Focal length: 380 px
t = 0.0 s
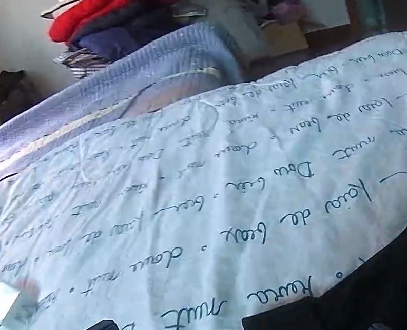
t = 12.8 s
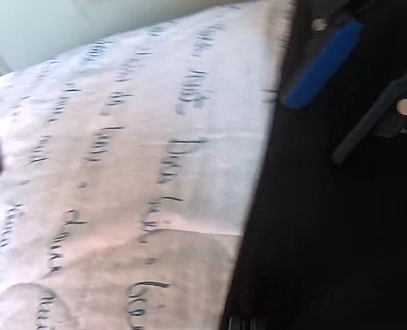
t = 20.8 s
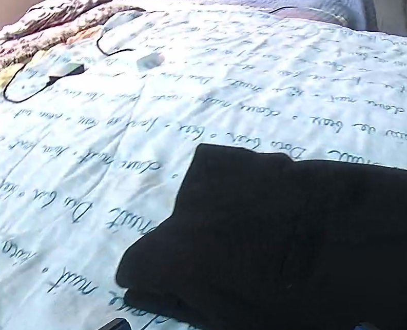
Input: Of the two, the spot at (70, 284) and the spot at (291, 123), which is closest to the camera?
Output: the spot at (70, 284)
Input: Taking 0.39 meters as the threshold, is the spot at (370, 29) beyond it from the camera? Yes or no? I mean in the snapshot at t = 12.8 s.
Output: no
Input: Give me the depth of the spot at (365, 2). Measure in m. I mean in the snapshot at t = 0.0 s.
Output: ~3.314 meters
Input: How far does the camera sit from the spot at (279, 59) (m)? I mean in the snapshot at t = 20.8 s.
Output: ~0.580 meters
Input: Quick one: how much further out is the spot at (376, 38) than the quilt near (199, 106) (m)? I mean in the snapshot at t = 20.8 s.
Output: ~0.234 meters
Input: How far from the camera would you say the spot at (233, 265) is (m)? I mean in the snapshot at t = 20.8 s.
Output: ~0.232 meters
